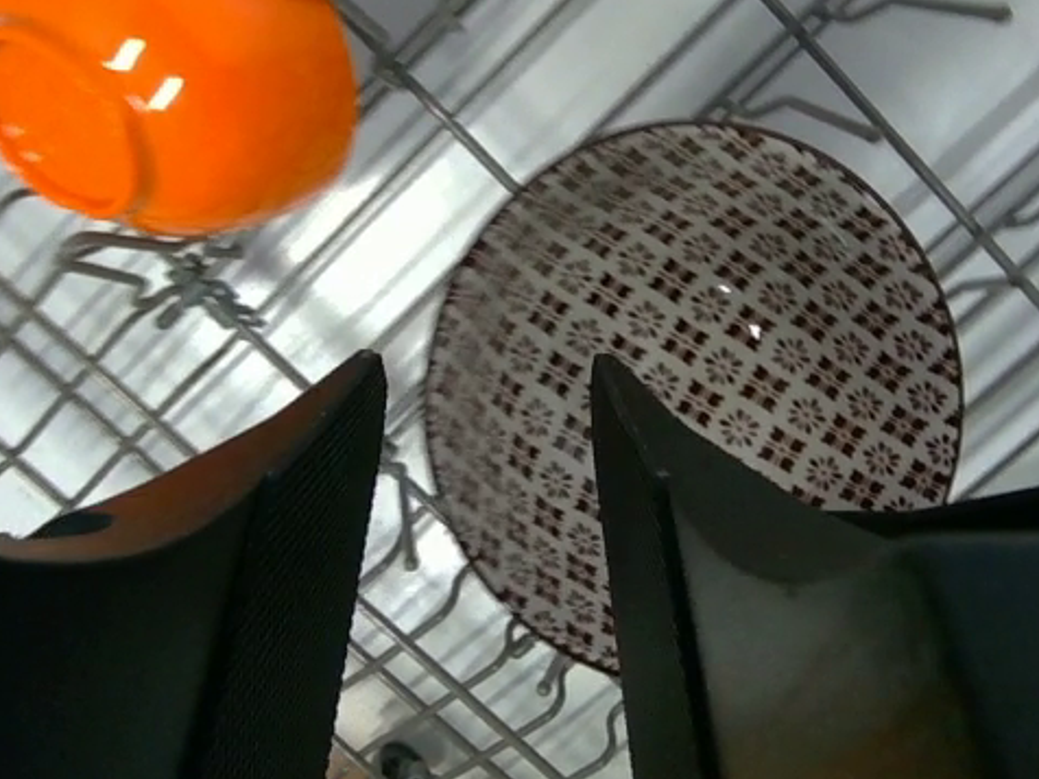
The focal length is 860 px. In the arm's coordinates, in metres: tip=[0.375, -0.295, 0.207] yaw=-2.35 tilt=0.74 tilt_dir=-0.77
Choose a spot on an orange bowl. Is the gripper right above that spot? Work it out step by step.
Orange bowl: at (160, 81)
Spot straight below the gripper: (495, 312)
Error right in the image ≈ -0.084 m
Error up in the image ≈ 0.054 m
Image right, in the arm's axes = (cos(yaw), sin(yaw)) = (cos(-2.35), sin(-2.35)) = (-0.703, -0.711)
Image up, in the arm's axes = (-sin(yaw), cos(yaw)) = (0.711, -0.703)
Move = error right · image right + error up · image up = -0.084 · (-0.703, -0.711) + 0.054 · (0.711, -0.703) = (0.097, 0.022) m
New position = tip + move = (0.375, -0.295) + (0.097, 0.022) = (0.472, -0.273) m
Distance to move = √(0.097² + 0.022²) = 0.099 m
Lined up (within 0.02 m)? 0.099 ≥ 0.02, so no
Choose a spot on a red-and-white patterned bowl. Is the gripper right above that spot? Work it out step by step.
Red-and-white patterned bowl: at (719, 256)
Spot straight below the gripper: (495, 312)
Error right in the image ≈ 0.055 m
Error up in the image ≈ 0.012 m
Image right, in the arm's axes = (cos(yaw), sin(yaw)) = (cos(-2.35), sin(-2.35)) = (-0.703, -0.711)
Image up, in the arm's axes = (-sin(yaw), cos(yaw)) = (0.711, -0.703)
Move = error right · image right + error up · image up = 0.055 · (-0.703, -0.711) + 0.012 · (0.711, -0.703) = (-0.030, -0.048) m
New position = tip + move = (0.375, -0.295) + (-0.030, -0.048) = (0.345, -0.343) m
Distance to move = √((-0.030)² + (-0.048)²) = 0.057 m
Lined up (within 0.02 m)? 0.057 ≥ 0.02, so no
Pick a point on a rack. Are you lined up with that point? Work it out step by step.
Rack: at (461, 681)
Spot straight below the gripper: (495, 312)
Error right in the image ≈ -0.020 m
Error up in the image ≈ -0.188 m
Image right, in the arm's axes = (cos(yaw), sin(yaw)) = (cos(-2.35), sin(-2.35)) = (-0.703, -0.711)
Image up, in the arm's axes = (-sin(yaw), cos(yaw)) = (0.711, -0.703)
Move = error right · image right + error up · image up = -0.020 · (-0.703, -0.711) + (-0.188) · (0.711, -0.703) = (-0.120, 0.146) m
New position = tip + move = (0.375, -0.295) + (-0.120, 0.146) = (0.255, -0.149) m
Distance to move = √((-0.120)² + 0.146²) = 0.189 m
Lined up (within 0.02 m)? 0.189 ≥ 0.02, so no
